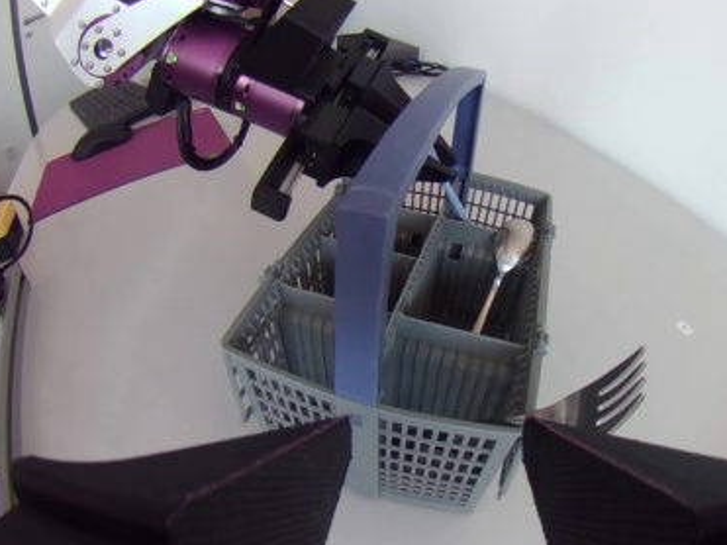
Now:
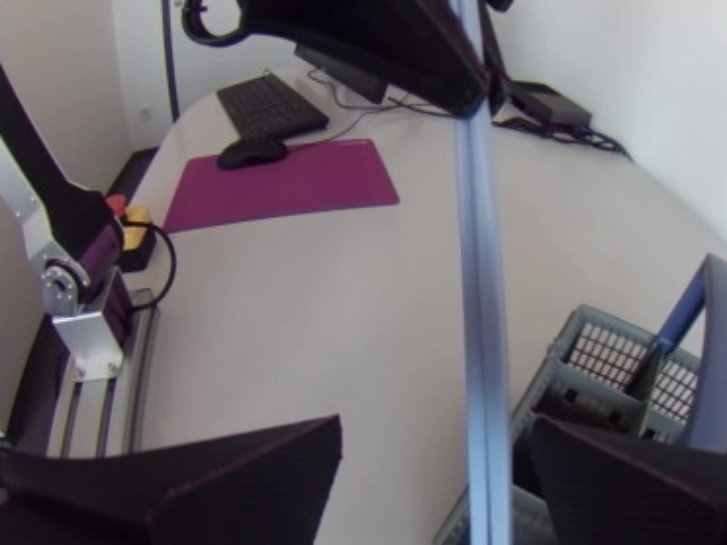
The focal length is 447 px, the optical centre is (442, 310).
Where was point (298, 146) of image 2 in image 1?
[143, 126]
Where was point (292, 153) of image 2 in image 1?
[137, 133]
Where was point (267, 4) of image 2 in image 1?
moved
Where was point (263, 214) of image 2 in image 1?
[112, 186]
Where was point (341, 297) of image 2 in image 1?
[182, 230]
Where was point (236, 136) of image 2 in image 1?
[85, 130]
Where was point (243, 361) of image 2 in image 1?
[100, 301]
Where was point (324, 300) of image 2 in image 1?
[167, 237]
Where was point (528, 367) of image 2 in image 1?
hidden
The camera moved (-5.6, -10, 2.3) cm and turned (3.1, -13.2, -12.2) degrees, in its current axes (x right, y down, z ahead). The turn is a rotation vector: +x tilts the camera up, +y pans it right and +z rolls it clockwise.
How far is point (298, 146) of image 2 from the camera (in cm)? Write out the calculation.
Same point in image 1: (143, 126)
Lens distortion: too large to triangulate
Depth ≈ 74.5 cm
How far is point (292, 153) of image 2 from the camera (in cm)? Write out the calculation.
Same point in image 1: (137, 133)
Lens distortion: too large to triangulate
Depth ≈ 72.2 cm
